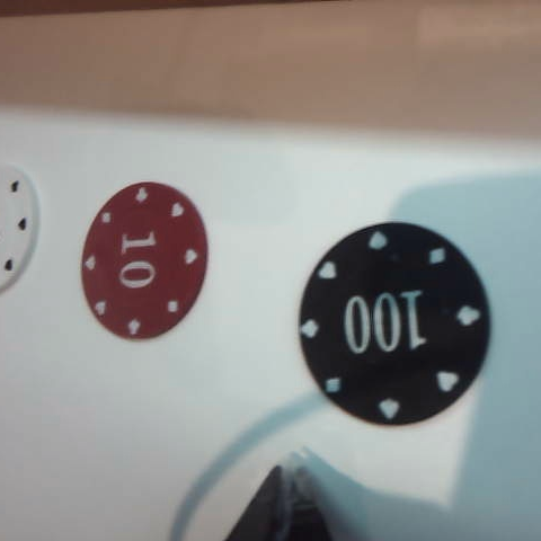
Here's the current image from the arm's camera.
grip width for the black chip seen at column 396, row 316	1.6in
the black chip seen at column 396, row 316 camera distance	4.0in
